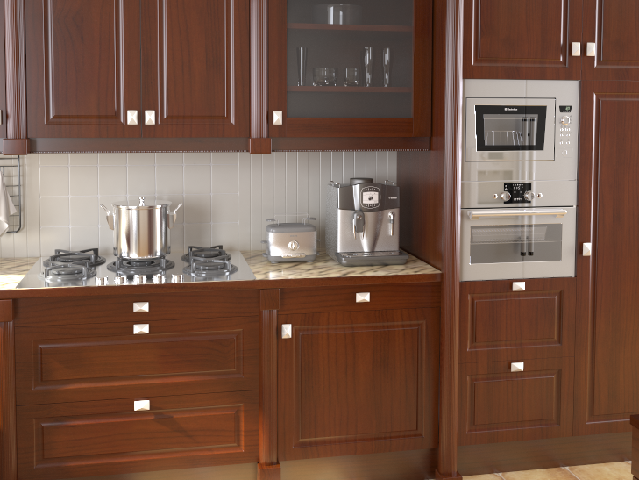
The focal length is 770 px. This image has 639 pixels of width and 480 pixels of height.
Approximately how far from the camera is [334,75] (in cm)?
286

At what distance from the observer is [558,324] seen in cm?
308

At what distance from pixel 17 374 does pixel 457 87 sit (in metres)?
1.82

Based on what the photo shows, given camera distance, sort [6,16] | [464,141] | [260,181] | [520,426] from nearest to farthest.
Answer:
[6,16] → [464,141] → [520,426] → [260,181]

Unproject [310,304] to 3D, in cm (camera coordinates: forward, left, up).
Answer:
(285, 3, -23)

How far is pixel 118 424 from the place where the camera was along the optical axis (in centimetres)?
278

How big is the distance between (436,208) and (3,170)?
1737mm

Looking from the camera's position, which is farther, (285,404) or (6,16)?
(285,404)

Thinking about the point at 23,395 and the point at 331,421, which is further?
the point at 331,421

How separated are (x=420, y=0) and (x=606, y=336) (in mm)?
1506

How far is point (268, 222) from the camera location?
3.36 meters

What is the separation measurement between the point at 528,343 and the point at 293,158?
1.22 m

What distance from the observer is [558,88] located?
293 centimetres

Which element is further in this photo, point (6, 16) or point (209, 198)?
point (209, 198)

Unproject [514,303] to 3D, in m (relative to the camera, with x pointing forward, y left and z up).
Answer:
(3.02, -0.75, -0.24)

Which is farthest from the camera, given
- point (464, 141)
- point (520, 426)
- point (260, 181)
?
point (260, 181)

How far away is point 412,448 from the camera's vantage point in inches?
119

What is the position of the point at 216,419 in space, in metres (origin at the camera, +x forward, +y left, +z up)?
(2.85, 0.37, -0.64)

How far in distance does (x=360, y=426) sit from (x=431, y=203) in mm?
882

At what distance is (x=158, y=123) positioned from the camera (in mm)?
2757

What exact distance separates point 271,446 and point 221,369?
1.10 feet

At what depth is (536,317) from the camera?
3.05 m

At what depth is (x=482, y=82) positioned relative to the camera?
287 cm
